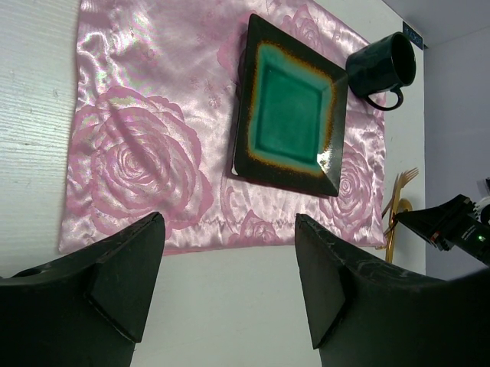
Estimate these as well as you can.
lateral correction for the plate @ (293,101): Right
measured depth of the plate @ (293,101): 437 mm
